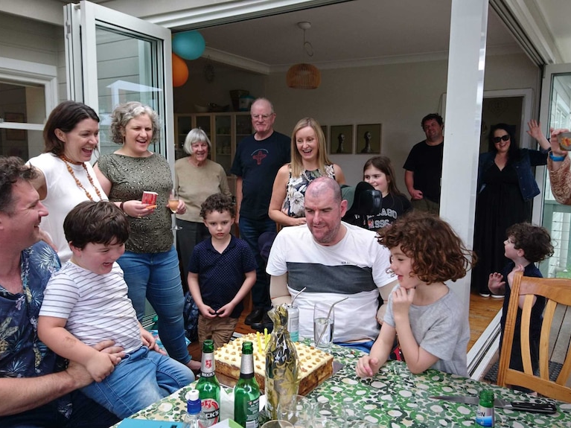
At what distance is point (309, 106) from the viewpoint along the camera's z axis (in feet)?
22.1

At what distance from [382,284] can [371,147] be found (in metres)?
4.54

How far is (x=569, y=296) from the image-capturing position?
1.55 m

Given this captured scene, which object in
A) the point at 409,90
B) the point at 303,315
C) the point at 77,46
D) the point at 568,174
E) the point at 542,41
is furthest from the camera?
the point at 409,90

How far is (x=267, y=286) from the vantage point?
3567mm

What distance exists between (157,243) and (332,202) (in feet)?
3.58

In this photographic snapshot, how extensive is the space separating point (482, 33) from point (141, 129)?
5.84 feet

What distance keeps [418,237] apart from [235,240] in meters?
1.50

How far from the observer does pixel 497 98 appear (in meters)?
5.54

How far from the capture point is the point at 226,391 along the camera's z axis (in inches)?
48.1

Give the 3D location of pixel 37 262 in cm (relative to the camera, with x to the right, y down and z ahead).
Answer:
(-84, 16, 152)

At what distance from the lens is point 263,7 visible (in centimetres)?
285

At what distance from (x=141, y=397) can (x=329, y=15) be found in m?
3.89

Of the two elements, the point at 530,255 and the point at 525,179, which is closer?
the point at 530,255

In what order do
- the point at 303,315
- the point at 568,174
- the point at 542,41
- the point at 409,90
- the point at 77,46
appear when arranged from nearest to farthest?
the point at 303,315 < the point at 568,174 < the point at 77,46 < the point at 542,41 < the point at 409,90

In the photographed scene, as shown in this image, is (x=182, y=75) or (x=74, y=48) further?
(x=182, y=75)

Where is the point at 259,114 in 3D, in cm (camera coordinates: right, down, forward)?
(-19, -73, 330)

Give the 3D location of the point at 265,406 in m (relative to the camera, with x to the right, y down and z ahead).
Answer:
(-0.05, 0.48, 1.11)

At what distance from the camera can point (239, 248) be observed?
9.06 feet

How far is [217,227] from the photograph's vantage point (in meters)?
2.71

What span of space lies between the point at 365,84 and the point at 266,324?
13.7 feet

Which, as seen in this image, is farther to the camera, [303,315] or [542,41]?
[542,41]

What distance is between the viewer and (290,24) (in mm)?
4617
